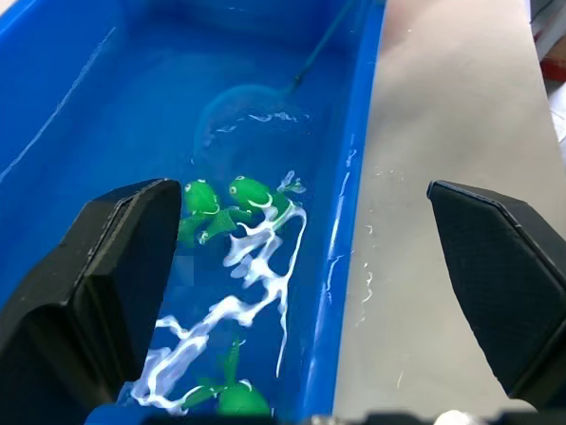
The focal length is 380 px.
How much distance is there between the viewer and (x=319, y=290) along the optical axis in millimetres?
133

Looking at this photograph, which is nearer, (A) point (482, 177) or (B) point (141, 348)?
(B) point (141, 348)

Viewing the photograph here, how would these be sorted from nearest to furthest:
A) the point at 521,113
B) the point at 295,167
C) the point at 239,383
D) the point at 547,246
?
the point at 547,246 → the point at 239,383 → the point at 295,167 → the point at 521,113

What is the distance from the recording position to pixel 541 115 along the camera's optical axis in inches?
12.36

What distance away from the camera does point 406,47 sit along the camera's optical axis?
1.132ft

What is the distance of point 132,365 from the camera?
0.068m

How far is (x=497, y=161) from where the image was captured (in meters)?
0.283

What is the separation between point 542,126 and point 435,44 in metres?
0.124

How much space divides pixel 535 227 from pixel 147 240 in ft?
0.237

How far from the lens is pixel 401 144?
0.914ft

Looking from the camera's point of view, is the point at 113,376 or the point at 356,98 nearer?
the point at 113,376

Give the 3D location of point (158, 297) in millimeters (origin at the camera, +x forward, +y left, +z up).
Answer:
(80, 27, -18)

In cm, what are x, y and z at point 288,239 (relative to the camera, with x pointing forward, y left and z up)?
(20.7, -0.3, -1.5)

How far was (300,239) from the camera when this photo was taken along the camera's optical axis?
0.208m

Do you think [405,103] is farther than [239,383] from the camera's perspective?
Yes

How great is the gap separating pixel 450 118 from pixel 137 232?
29.8 centimetres

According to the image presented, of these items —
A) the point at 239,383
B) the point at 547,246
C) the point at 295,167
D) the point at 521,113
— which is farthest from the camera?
the point at 521,113

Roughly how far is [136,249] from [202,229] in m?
0.138

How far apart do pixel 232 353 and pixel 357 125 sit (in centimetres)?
12.1

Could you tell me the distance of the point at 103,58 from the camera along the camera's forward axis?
0.251 meters

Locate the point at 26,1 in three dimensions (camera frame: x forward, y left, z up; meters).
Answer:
(0.191, 0.134, 0.110)

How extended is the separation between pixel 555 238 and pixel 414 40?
342mm

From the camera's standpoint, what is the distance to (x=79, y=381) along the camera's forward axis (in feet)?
0.200
